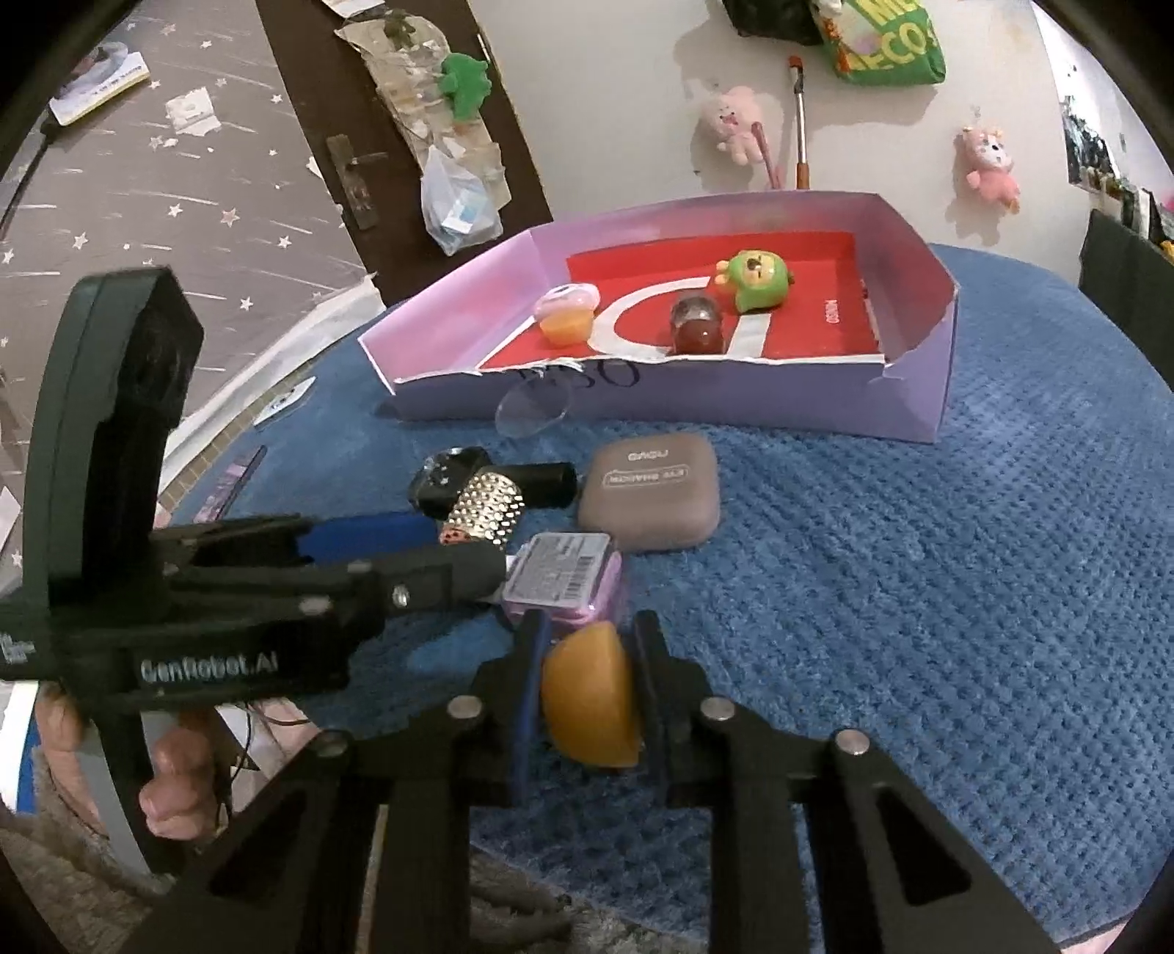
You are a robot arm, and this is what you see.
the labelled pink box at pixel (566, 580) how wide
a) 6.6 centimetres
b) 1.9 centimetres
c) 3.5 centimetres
c) 3.5 centimetres
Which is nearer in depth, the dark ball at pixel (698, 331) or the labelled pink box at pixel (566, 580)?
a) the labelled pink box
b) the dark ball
a) the labelled pink box
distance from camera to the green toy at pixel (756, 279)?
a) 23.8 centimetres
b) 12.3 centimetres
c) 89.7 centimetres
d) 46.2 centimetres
a) 23.8 centimetres
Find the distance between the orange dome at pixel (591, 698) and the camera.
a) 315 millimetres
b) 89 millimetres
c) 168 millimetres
b) 89 millimetres
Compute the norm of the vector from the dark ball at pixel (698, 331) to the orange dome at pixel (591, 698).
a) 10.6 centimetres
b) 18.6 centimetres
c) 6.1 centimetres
b) 18.6 centimetres
